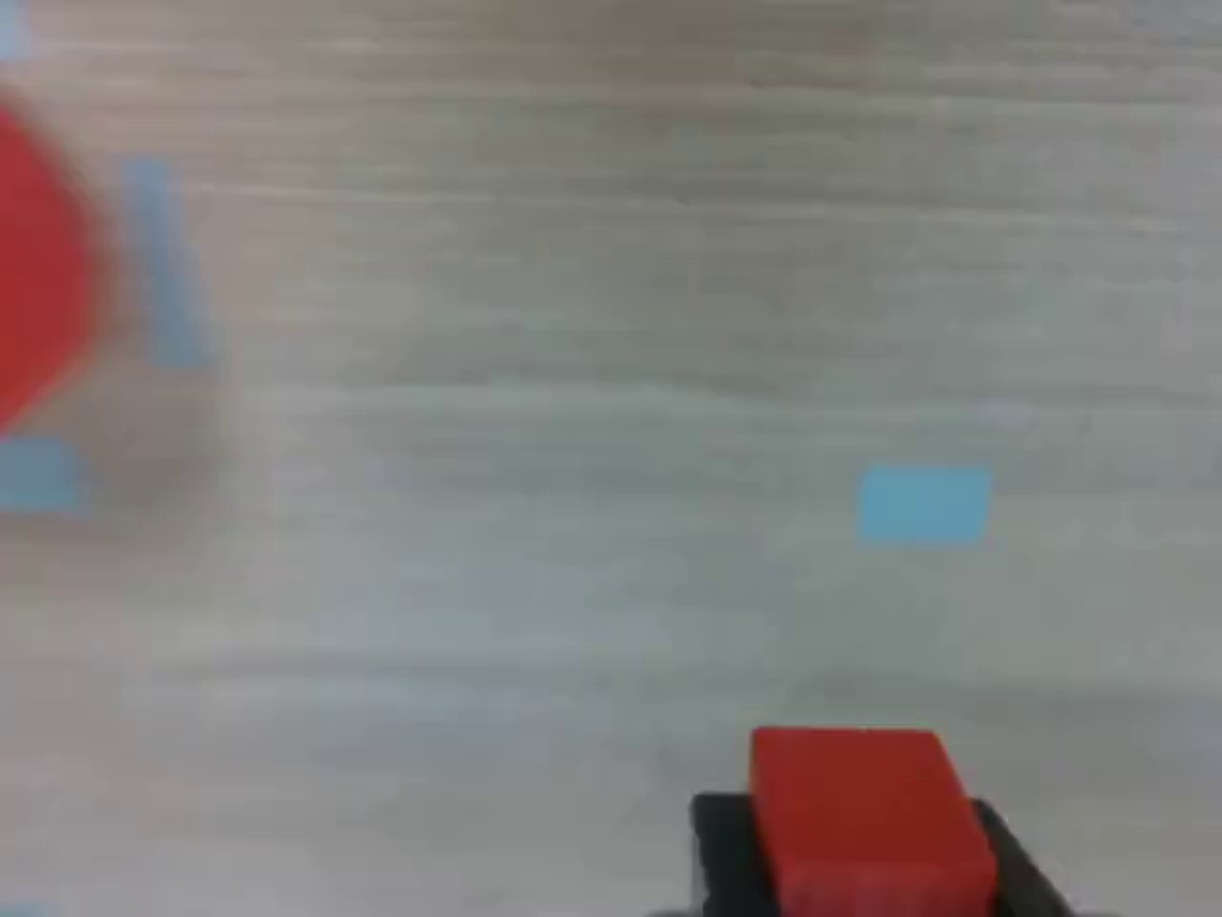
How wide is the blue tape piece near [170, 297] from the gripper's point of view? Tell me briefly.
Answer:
For the blue tape piece near [170, 297], the width is 1.0 cm.
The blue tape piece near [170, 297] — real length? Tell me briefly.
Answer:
In real life, the blue tape piece near [170, 297] is about 4.3 cm long.
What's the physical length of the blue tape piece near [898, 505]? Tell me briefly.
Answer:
Along its longest axis, the blue tape piece near [898, 505] measures 2.7 cm.
